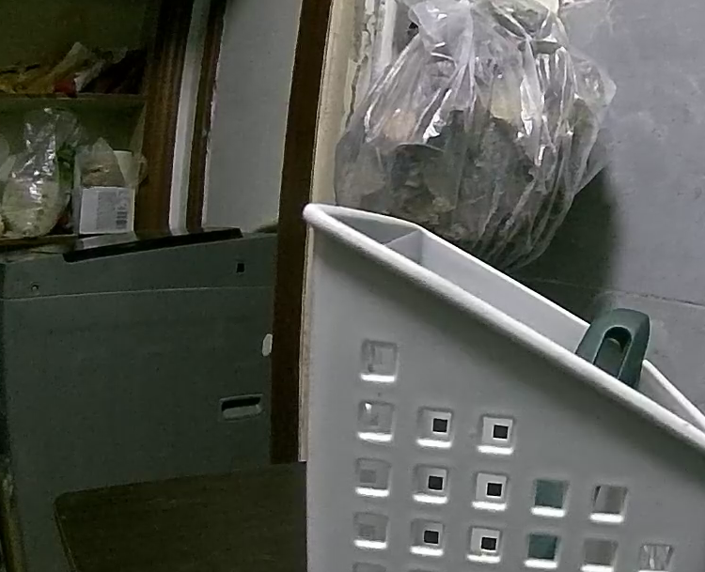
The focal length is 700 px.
(1) Estimate the distance between the camera and the point at (514, 549).
[a] 0.03 metres
[b] 0.02 metres
[c] 0.05 metres
[d] 0.10 metres
Solution: [d] 0.10 metres
(2) What's the range from the camera to the point at (132, 386)?
[a] 0.48 metres
[b] 1.04 metres
Solution: [b] 1.04 metres
(3) please estimate depth for the point at (588, 214)
[a] 0.64 metres
[b] 0.89 metres
Solution: [a] 0.64 metres
(4) What is the distance between the camera and the point at (341, 75)?
[a] 1.24 metres
[b] 0.79 metres
Solution: [b] 0.79 metres
(5) Can you measure the point at (588, 214) to the point at (250, 382)?
[a] 1.12 metres
[b] 0.68 metres
Solution: [b] 0.68 metres
(6) How much further away from here is the point at (250, 382) than the point at (615, 517)?
[a] 4.19 metres
[b] 1.06 metres
[c] 0.53 metres
[d] 2.11 metres
Solution: [b] 1.06 metres
(7) Let me know the depth of the point at (584, 290).
[a] 0.64 metres
[b] 0.30 metres
[c] 0.14 metres
Solution: [a] 0.64 metres
